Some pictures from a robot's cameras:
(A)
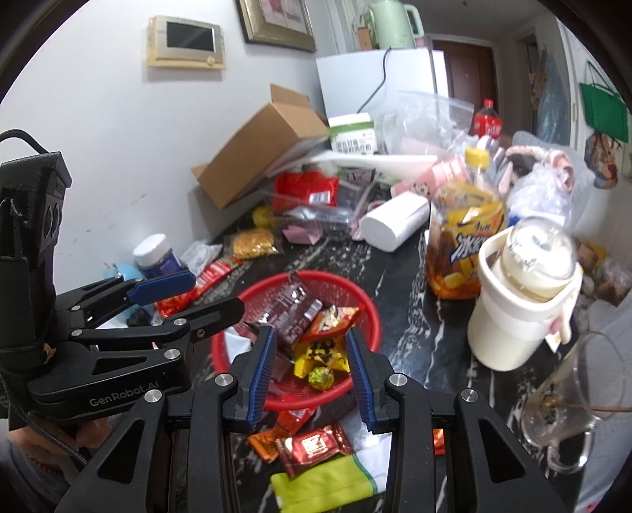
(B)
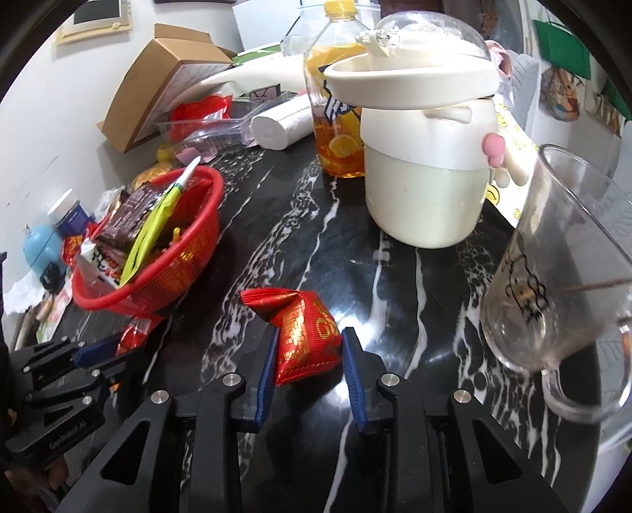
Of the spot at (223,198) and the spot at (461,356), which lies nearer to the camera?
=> spot at (461,356)
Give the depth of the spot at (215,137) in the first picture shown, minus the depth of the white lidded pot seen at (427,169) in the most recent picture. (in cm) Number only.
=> 40.1
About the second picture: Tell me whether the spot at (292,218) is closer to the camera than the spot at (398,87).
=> Nope
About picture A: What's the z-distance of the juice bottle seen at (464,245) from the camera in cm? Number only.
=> 23.6
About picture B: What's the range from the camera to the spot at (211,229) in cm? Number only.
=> 17.5
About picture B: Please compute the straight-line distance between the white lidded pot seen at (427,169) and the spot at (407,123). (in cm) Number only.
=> 3.0
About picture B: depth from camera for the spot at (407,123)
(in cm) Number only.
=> 9.5
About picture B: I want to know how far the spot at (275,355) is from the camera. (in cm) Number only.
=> 9.9
